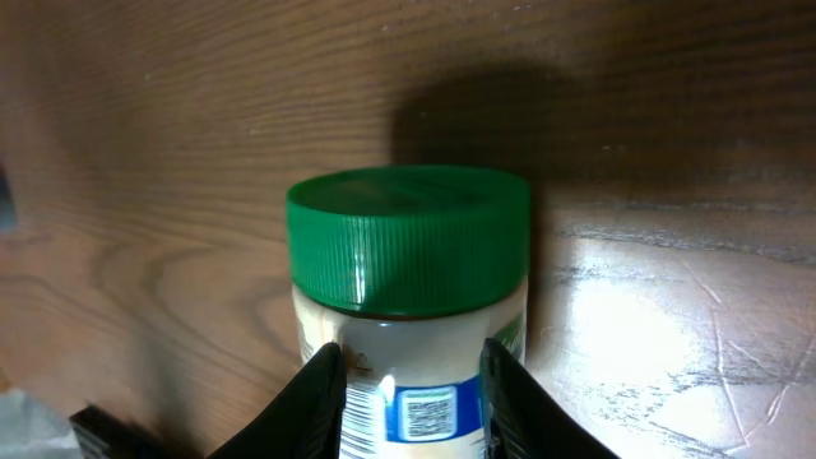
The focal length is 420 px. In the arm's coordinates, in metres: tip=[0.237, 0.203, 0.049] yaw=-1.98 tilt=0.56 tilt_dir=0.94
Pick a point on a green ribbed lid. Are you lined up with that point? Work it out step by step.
Green ribbed lid: pixel (409, 233)
Spot straight below the gripper: (405, 377)
Gap right in the image ≈ -0.002 m
Gap up in the image ≈ 0.033 m
Image right, in the arm's axes = (cos(yaw), sin(yaw)) = (cos(-1.98), sin(-1.98)) = (-0.398, -0.917)
Image up, in the arm's axes = (-sin(yaw), cos(yaw)) = (0.917, -0.398)
Move = gap right * image right + gap up * image up = -0.002 * (-0.398, -0.917) + 0.033 * (0.917, -0.398) = (0.031, -0.011) m
Goal = tip + move = (0.237, 0.203) + (0.031, -0.011) = (0.268, 0.192) m
Length of the move = sqrt(0.031^2 + (-0.011)^2) = 0.033 m
Lined up (within 0.02 m)? 0.033 >= 0.02, so no
